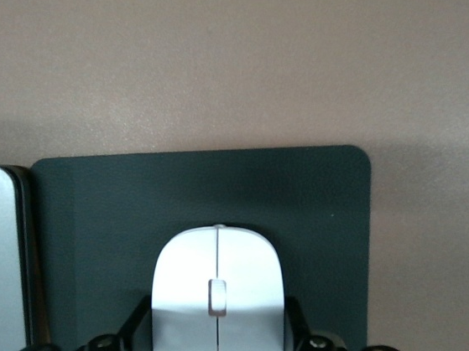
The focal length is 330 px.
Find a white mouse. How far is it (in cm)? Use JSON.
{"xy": [217, 289], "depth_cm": 13.5}
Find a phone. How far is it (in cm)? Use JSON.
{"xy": [7, 313], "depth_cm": 15.2}
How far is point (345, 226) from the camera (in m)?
0.155
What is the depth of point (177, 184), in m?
0.153
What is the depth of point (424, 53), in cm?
14.4
